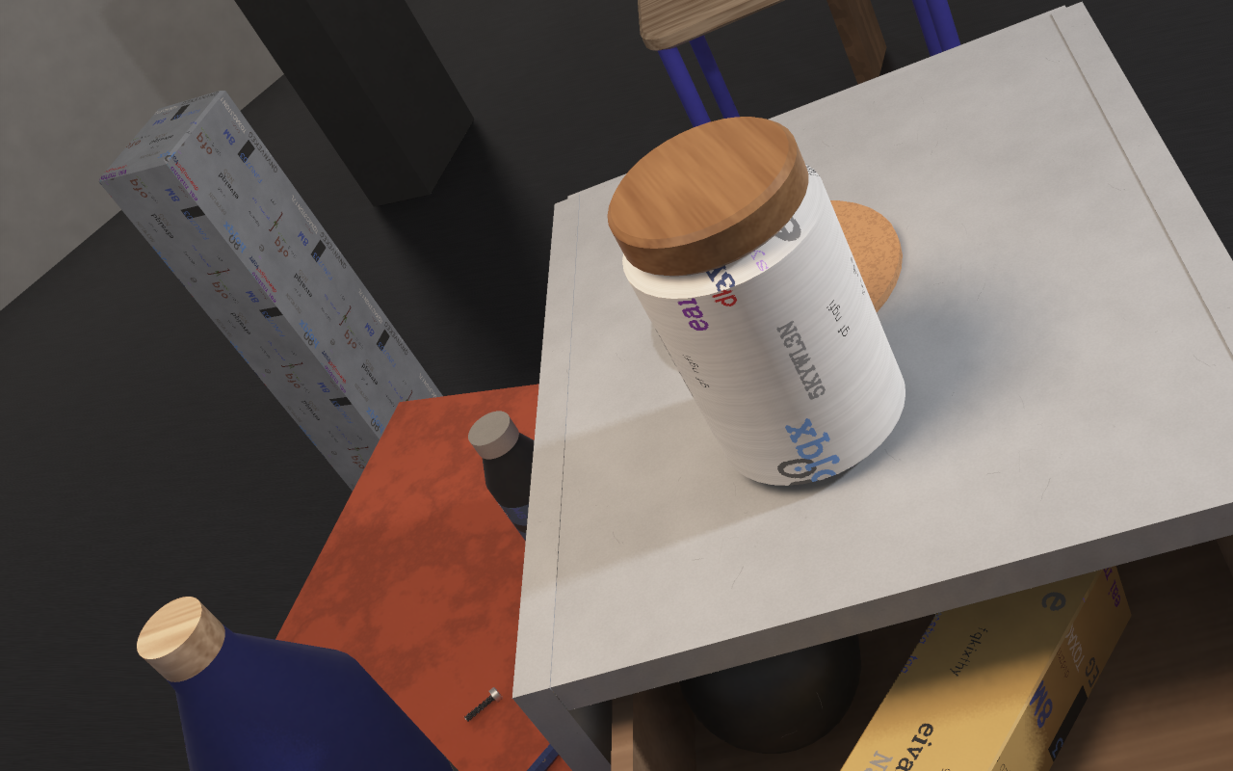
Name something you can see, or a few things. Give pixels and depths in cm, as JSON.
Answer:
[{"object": "jar", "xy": [758, 300], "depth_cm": 40.6}]

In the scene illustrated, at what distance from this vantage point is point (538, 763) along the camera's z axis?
0.797 meters

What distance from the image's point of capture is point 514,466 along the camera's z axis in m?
0.854

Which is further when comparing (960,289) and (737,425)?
(960,289)

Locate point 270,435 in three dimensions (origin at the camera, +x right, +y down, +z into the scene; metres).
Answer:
(-0.647, 0.093, 2.494)

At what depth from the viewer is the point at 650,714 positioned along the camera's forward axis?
0.481m

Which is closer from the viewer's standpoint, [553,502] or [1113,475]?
[1113,475]

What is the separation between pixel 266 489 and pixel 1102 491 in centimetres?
211.1

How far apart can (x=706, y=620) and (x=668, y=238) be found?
129 mm

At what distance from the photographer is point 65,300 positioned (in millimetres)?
3384

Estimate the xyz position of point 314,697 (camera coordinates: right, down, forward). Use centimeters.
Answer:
(-12.5, 12.9, 55.1)

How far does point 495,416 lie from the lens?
859 mm

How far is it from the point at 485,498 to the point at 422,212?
1.949m

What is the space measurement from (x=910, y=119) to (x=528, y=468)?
0.363 meters

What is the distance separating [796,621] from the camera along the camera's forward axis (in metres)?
0.424

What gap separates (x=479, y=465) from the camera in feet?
3.434

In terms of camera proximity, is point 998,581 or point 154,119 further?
point 154,119

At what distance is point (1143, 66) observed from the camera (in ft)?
7.078
